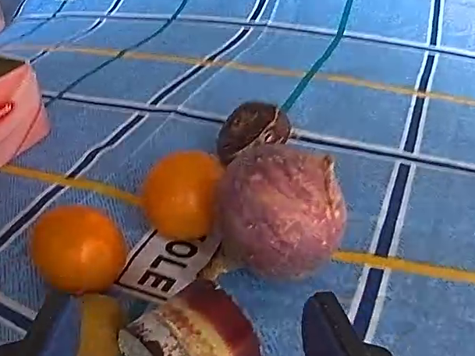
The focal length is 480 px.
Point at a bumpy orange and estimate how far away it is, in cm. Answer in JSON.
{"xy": [76, 244], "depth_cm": 16.7}
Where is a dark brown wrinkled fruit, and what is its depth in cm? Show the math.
Position in the image: (258, 121)
Endpoints: (218, 141), (285, 115)
Span in pixels = sqrt((285 - 218)^2 + (141 - 115)^2) = 72 px
Physical span ≈ 3.6 cm
Depth = focal length * physical span / span in pixels = 480 * 3.6 / 72 = 24.0 cm
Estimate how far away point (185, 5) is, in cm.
44.0
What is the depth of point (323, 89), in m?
0.300
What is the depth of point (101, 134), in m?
0.279
